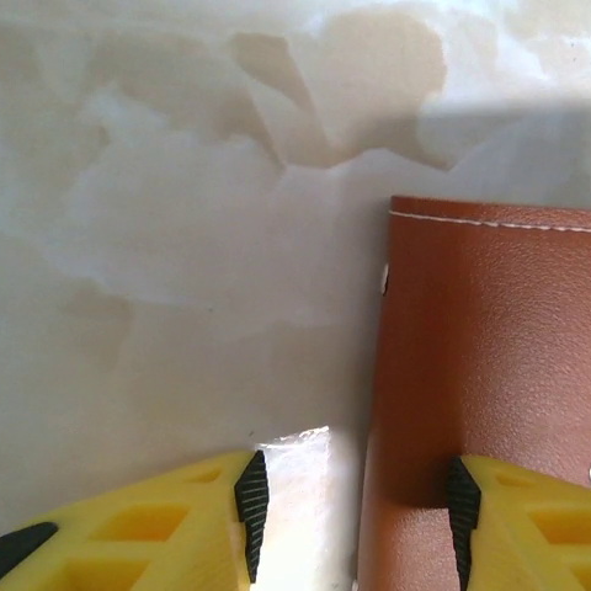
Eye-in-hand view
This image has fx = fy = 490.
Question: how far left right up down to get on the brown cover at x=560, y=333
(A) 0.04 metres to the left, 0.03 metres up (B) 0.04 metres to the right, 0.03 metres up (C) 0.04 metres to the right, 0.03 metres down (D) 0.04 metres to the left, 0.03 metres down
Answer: B

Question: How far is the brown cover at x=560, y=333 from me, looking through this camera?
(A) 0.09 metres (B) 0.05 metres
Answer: A

